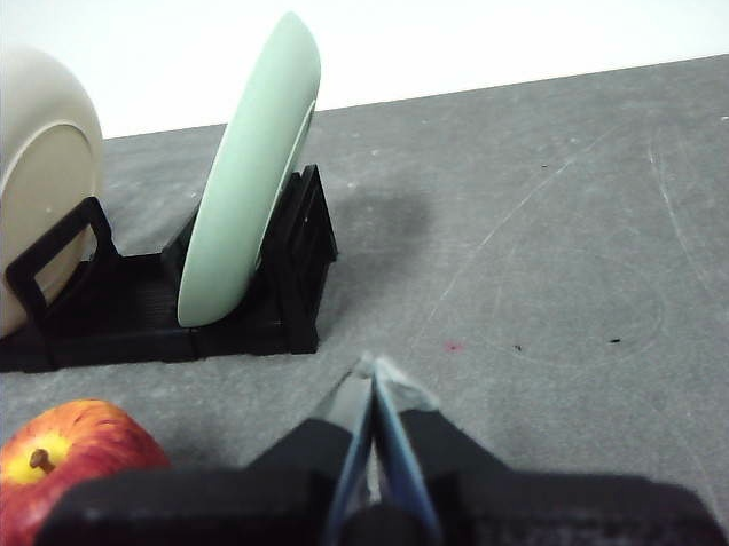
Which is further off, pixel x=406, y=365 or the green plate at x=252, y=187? pixel x=406, y=365
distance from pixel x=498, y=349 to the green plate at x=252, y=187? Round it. approx. 6 in
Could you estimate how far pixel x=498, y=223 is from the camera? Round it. approx. 16 in
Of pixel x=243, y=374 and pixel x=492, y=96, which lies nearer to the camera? pixel x=243, y=374
